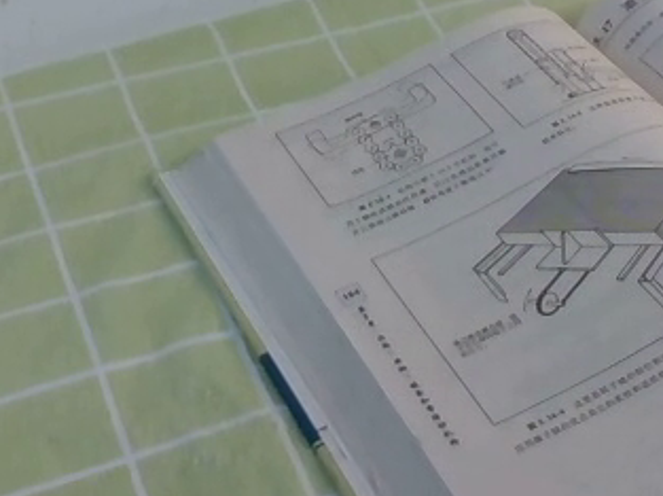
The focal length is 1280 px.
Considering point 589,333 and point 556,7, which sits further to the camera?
point 556,7

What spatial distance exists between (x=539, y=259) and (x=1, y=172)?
21.8 centimetres

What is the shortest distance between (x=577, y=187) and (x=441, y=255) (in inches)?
2.21

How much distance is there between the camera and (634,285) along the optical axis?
42.4 centimetres

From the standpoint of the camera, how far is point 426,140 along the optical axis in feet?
1.626

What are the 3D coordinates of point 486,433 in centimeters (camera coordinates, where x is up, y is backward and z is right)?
(-5.8, -39.5, 4.8)

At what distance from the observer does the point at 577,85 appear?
0.499m

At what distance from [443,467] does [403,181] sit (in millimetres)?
131

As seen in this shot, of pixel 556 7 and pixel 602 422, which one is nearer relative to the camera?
pixel 602 422

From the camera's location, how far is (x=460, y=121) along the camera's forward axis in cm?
49.9

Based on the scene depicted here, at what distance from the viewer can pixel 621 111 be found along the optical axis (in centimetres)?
48.5

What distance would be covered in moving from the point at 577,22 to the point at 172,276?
0.752 ft

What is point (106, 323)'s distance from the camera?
45.1cm

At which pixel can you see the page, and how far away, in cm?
(581, 272), 43.3 cm

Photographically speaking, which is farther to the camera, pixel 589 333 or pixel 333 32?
pixel 333 32

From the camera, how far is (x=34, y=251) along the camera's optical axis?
48.0 cm

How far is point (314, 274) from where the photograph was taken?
45.4 centimetres

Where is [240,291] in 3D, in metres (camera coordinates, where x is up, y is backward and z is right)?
(-0.016, -0.456, -0.033)
